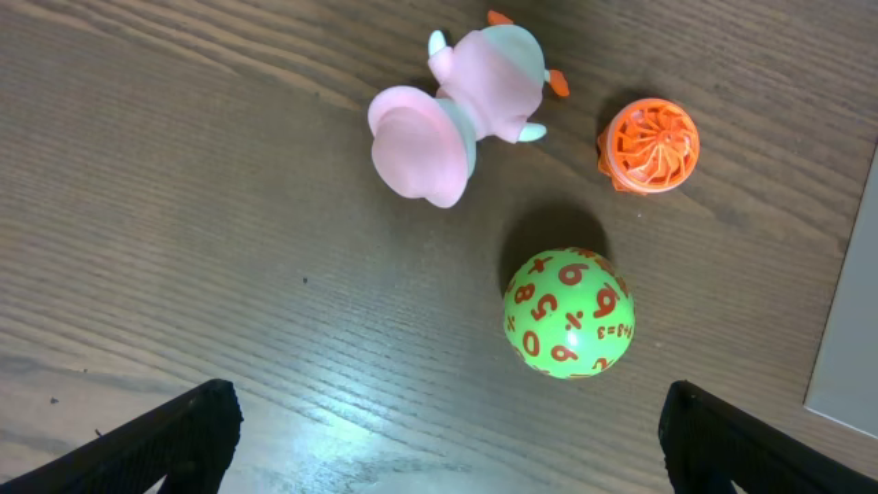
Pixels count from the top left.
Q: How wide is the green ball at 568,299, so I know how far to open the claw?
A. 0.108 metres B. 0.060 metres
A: B
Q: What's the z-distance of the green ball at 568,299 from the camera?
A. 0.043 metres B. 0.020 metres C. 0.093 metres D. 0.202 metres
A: D
